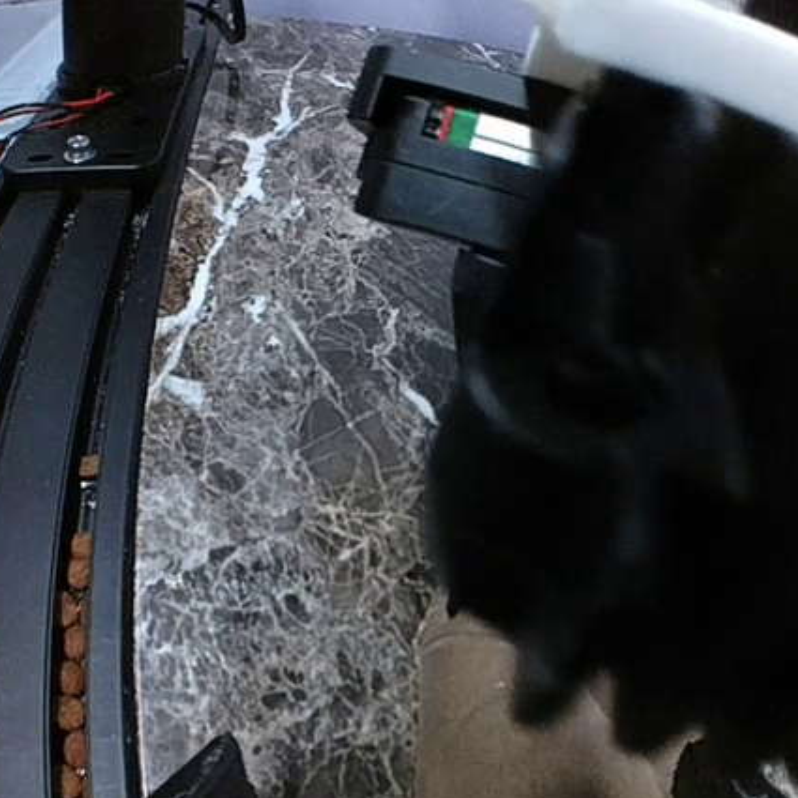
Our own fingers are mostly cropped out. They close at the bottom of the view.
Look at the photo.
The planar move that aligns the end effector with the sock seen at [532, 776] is 11 mm to the right and 12 mm down.
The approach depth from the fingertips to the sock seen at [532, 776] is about 8 mm.
